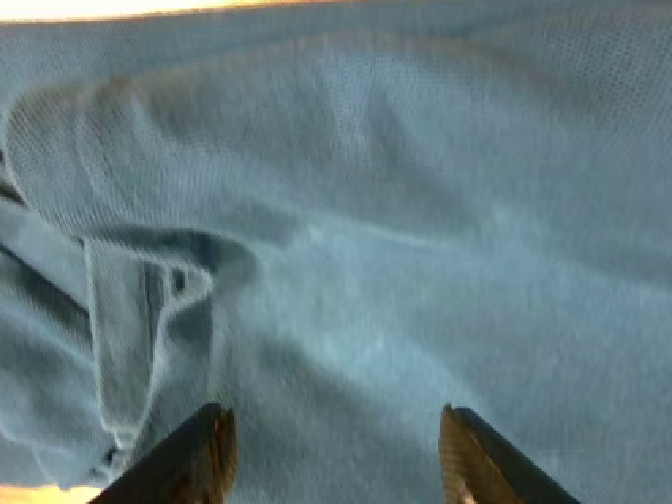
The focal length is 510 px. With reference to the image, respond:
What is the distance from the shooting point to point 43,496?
0.230 meters

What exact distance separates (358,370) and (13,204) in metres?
0.128

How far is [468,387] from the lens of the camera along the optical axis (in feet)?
0.526

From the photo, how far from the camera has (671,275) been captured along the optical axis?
139 mm

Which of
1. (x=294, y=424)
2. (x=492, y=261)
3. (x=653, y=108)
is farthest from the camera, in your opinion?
(x=294, y=424)

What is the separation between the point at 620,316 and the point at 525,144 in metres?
0.060

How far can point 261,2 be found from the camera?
144mm

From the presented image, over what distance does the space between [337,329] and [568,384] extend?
0.237 feet

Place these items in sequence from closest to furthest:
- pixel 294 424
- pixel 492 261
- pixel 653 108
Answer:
pixel 653 108, pixel 492 261, pixel 294 424

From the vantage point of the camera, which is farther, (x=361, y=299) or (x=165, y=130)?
(x=361, y=299)

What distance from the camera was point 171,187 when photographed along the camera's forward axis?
139 mm

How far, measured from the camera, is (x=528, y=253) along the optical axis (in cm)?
14.3

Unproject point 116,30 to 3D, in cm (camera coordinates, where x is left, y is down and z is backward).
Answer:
(6.8, -6.8, -15.6)

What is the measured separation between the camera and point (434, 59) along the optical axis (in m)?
0.128

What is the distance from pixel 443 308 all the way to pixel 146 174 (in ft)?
0.307

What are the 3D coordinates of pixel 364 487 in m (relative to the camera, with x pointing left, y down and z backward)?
(-0.009, 0.078, -0.172)

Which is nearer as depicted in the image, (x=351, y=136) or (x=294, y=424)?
(x=351, y=136)

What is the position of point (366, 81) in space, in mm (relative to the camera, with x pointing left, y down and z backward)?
(-8, -44, -131)

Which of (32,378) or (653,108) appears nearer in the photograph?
(653,108)

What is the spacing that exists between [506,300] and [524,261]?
0.55 inches

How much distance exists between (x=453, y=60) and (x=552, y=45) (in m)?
0.026

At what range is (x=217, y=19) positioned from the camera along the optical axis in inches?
5.85

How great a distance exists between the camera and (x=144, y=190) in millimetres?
139
